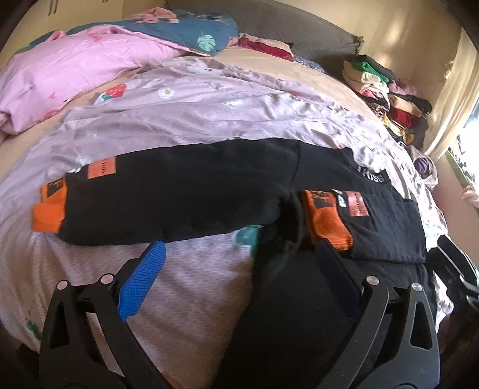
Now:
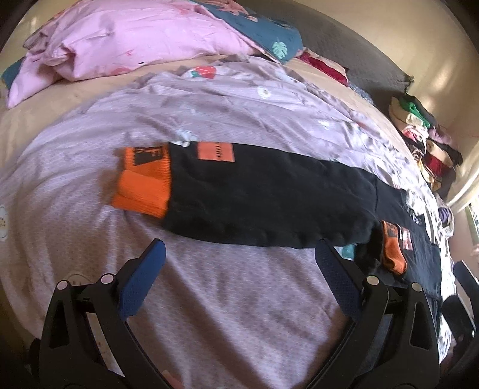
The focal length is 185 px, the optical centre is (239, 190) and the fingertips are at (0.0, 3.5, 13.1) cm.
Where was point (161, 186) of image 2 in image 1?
[59, 209]
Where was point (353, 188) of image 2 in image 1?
[255, 162]
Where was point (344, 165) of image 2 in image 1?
[245, 140]
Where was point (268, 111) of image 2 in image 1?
[163, 111]
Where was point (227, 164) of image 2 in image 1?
[109, 176]
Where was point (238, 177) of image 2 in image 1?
[118, 185]
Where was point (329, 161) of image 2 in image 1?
[225, 141]
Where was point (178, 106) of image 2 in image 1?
[84, 134]
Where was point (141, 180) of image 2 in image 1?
[46, 209]
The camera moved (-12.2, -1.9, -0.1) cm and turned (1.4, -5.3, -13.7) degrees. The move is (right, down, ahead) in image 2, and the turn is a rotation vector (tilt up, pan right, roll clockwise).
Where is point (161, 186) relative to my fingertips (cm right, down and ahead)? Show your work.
In image 1: (59, 209)
Lens distortion: too large to triangulate
Depth by eye ≈ 15.2 cm
Right of the camera ≈ -6.7 cm
Down from the camera ≈ -0.4 cm
Offset = (right, down, depth) - fingertips = (-6.7, -0.4, 15.2) - (0.0, 3.5, 13.1) = (-6.7, -3.9, 2.1) cm
If I closed now, would that point be between the fingertips? no
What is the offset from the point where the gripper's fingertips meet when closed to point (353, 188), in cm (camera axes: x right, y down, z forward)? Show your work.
In image 1: (255, 162)
Lens distortion: too large to triangulate
Depth by eye ≈ 24.3 cm
Right of the camera ≈ 17.5 cm
Down from the camera ≈ -0.4 cm
Offset = (right, down, depth) - fingertips = (17.5, -0.4, 24.3) - (0.0, 3.5, 13.1) = (17.5, -3.9, 11.2) cm
If I closed now, would that point be between the fingertips? no
